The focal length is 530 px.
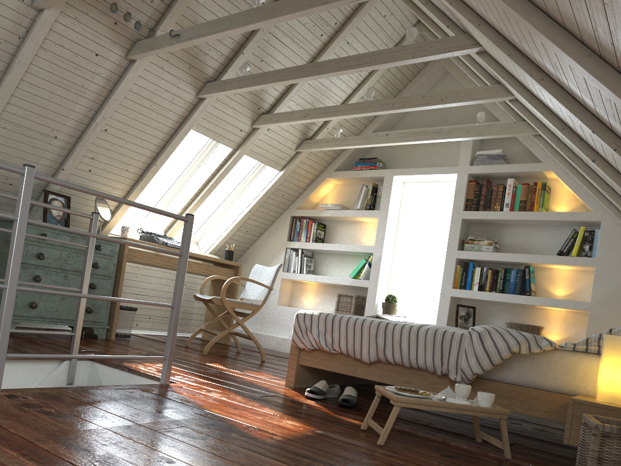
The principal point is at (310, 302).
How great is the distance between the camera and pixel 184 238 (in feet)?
8.37

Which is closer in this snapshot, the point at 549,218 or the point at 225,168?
the point at 549,218

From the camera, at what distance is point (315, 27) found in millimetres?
3897

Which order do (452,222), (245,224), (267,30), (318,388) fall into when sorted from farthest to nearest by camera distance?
(245,224) → (452,222) → (267,30) → (318,388)

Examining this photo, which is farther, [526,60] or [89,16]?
[89,16]

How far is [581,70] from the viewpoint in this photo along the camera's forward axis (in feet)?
4.33

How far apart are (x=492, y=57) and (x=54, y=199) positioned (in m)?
3.02

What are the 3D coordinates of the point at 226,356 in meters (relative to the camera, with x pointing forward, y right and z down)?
(4.15, -0.65, 0.42)

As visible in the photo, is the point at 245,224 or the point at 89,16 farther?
the point at 245,224

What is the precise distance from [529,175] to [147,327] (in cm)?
362

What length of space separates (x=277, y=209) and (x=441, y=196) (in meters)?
1.64

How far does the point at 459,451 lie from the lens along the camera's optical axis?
2.04 m

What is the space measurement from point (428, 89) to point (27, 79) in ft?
10.9

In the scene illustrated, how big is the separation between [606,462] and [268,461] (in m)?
1.04

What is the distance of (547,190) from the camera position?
4.16 meters

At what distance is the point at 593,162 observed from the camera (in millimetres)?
2361

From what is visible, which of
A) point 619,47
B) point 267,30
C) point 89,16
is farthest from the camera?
point 267,30

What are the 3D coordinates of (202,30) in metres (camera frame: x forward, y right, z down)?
(2.99, -0.61, -1.53)

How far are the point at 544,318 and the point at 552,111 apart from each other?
82.9 inches

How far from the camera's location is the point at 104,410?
1858mm

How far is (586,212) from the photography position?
4085 mm

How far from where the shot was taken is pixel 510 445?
230 centimetres

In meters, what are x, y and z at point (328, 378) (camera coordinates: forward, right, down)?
(3.31, 0.11, 0.47)
